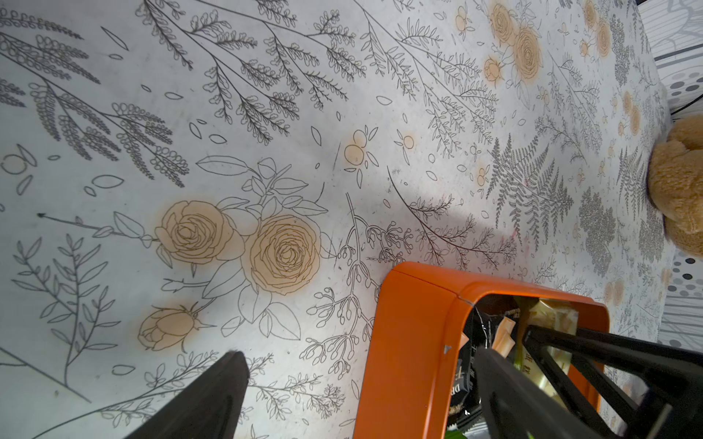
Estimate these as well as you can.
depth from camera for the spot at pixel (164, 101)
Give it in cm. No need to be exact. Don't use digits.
Ten centimetres
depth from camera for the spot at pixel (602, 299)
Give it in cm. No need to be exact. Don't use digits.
Thirty-three centimetres
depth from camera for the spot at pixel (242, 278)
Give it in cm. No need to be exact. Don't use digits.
Twelve centimetres
